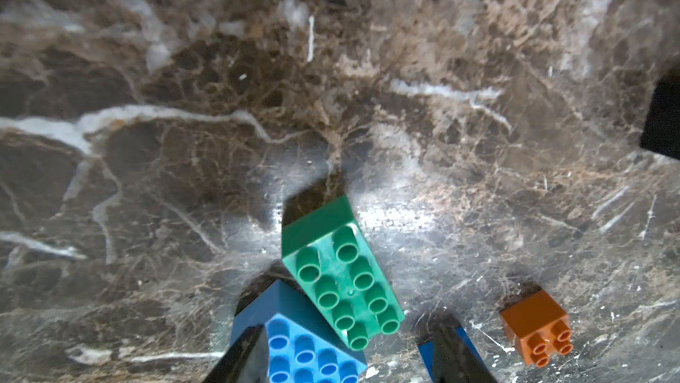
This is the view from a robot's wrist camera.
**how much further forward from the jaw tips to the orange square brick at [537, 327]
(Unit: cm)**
About 5.0 cm

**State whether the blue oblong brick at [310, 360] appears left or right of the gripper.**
Left

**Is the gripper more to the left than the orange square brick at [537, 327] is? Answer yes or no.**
Yes

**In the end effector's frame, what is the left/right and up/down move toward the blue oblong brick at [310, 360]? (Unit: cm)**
Left: 1.7 cm; down: 3.5 cm

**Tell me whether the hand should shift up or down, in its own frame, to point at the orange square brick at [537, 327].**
Down

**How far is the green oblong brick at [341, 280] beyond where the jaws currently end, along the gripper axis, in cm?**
About 2.1 cm

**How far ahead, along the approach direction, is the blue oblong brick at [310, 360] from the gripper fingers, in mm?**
About 16 mm

